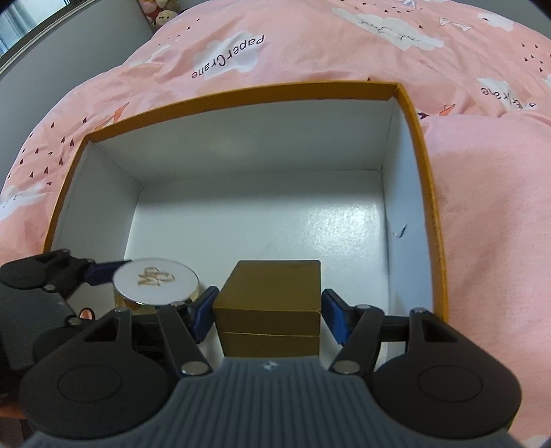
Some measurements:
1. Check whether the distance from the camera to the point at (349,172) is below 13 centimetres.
No
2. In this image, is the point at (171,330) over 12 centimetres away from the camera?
No
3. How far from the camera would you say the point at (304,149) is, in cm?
22.6
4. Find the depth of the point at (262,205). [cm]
26.2
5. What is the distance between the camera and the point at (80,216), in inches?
8.4
